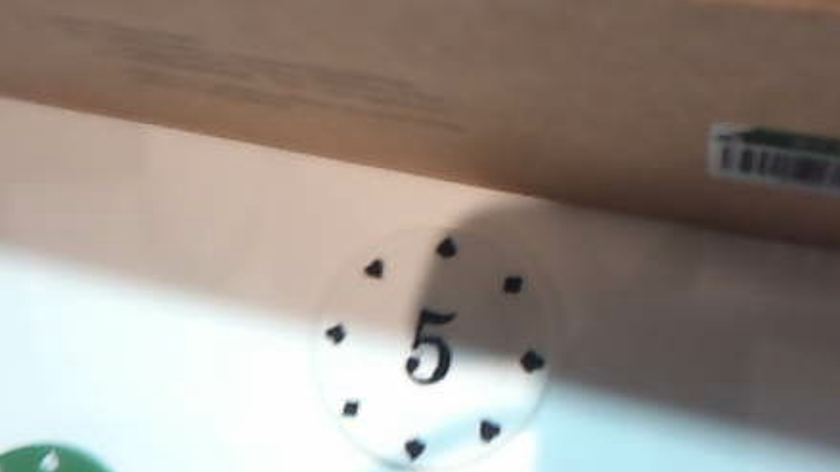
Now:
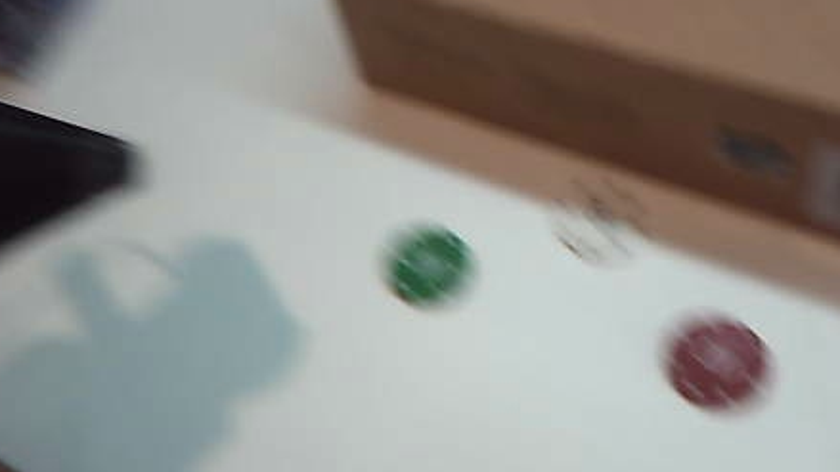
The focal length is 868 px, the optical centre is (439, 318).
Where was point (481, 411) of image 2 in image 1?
out of view
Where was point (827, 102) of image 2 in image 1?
out of view
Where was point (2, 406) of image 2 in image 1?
out of view
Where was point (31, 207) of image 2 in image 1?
out of view
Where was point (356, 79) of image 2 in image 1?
out of view
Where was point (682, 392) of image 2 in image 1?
out of view
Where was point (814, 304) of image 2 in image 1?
out of view
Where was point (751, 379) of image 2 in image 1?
out of view
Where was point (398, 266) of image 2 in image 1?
out of view
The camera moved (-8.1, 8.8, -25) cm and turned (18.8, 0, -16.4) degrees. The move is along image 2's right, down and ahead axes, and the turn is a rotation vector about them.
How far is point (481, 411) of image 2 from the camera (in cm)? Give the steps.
In image 1: out of view, so can't triangulate
Estimated depth ≈ 34.6 cm
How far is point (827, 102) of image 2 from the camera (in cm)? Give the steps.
In image 1: out of view, so can't triangulate
Estimated depth ≈ 30.2 cm
